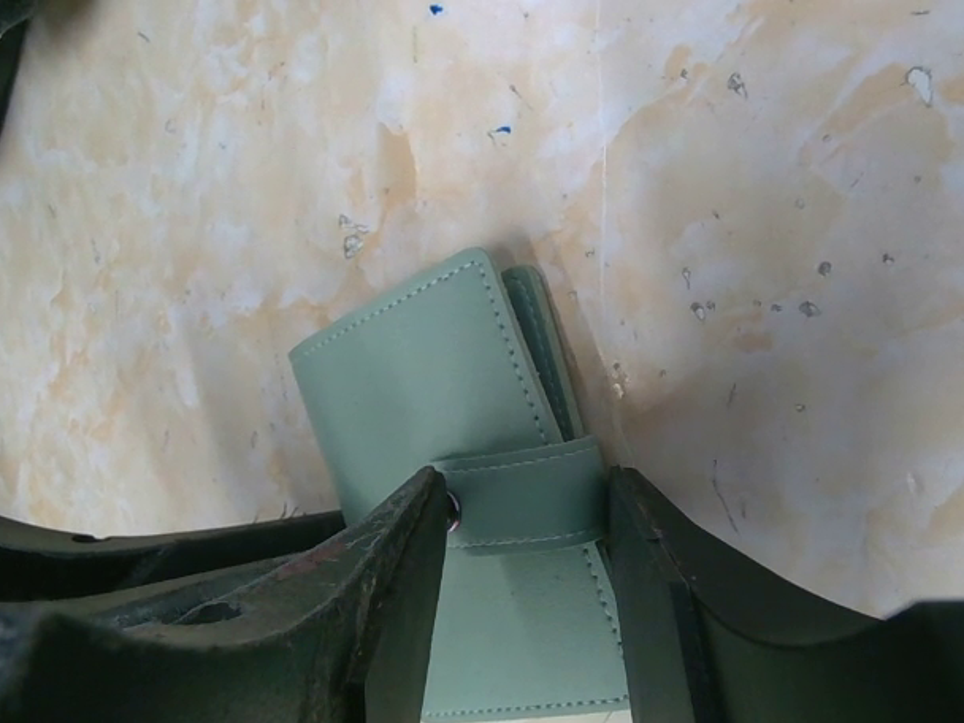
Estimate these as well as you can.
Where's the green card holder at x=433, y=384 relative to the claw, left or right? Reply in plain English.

To center on the green card holder at x=433, y=384, the arm must translate left.

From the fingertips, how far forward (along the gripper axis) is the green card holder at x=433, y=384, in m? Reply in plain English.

Moving straight along its axis, the tool tip reaches the level of the green card holder at x=433, y=384 after 0.022 meters.

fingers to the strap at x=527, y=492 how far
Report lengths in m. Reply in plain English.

Distance from the claw tips to the strap at x=527, y=492 is estimated at 0.003 meters.

